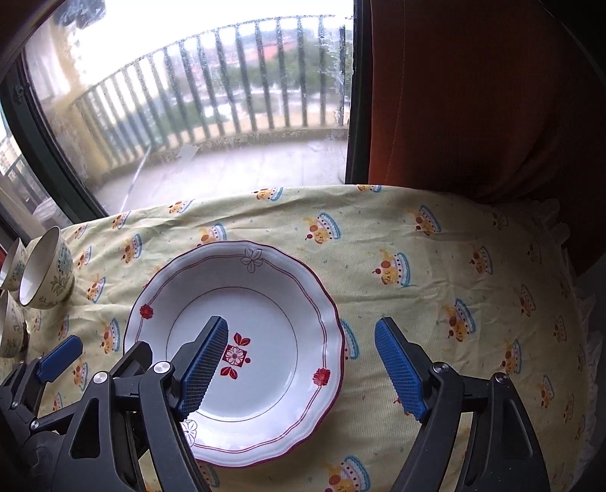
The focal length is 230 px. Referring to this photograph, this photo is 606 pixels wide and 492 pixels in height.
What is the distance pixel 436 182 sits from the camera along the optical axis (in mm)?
256

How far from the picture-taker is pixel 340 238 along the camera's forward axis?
23.2 centimetres

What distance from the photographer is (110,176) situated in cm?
43.1

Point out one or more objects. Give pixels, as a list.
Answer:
- dark red curtain [474,95]
- large floral bowl [46,273]

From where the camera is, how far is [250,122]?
0.371 m

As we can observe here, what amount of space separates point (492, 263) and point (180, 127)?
1.810 ft

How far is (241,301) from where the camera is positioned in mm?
194

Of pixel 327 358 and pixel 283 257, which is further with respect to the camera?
pixel 283 257

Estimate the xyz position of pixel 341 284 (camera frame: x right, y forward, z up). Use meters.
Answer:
(0.036, 0.205, -0.022)

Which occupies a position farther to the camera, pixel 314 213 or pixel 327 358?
pixel 314 213

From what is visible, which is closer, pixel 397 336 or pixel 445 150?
pixel 397 336

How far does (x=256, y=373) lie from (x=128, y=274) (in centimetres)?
19.5

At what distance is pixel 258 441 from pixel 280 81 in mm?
454

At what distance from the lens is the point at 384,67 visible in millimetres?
171

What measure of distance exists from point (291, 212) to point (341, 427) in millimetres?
213

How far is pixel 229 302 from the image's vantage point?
194 mm

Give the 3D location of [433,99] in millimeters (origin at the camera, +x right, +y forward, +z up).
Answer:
(138, 171, 166)

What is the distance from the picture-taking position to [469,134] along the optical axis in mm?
179
